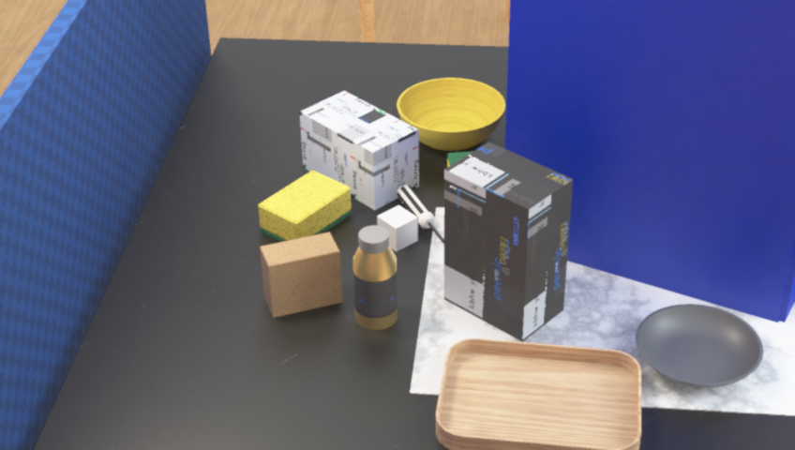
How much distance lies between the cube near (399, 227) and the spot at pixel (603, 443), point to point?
About 0.36 m apart.

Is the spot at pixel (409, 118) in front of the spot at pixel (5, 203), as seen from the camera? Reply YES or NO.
NO

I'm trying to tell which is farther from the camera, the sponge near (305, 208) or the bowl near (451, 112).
The bowl is more distant.

